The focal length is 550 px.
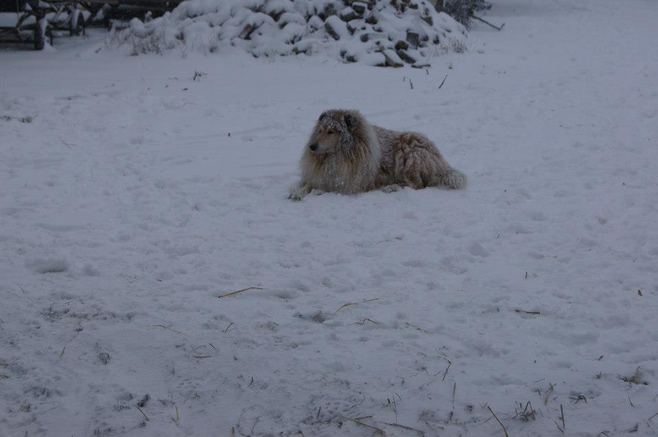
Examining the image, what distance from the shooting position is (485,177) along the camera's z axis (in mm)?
6770

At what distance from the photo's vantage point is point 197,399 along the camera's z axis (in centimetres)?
287

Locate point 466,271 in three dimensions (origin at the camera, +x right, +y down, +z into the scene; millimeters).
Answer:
(1107, 428, 4406)

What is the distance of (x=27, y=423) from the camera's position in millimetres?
2633

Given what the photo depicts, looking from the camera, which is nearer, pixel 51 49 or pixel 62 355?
pixel 62 355

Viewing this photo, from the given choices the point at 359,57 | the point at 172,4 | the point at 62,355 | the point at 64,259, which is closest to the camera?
the point at 62,355

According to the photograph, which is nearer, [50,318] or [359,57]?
[50,318]

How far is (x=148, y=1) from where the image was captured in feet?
56.7

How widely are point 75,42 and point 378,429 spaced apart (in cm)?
1611

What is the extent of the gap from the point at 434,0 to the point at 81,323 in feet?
60.6

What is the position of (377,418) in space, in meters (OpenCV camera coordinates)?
(0.24, 1.00, 2.74)

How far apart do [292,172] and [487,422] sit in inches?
191

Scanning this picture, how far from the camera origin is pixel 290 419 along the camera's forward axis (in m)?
2.75

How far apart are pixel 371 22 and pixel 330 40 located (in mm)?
1291

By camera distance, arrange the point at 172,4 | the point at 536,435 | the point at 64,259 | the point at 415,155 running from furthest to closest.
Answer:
the point at 172,4, the point at 415,155, the point at 64,259, the point at 536,435

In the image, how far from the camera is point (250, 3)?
14.4m

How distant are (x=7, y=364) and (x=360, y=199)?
12.7 ft

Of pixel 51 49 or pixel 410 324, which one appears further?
pixel 51 49

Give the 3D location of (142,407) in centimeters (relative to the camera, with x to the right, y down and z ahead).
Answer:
(-95, 97, 279)

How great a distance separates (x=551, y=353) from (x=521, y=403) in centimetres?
60

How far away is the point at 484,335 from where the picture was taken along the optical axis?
346 cm

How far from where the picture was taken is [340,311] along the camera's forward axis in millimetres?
3768

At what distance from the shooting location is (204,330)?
3.50m
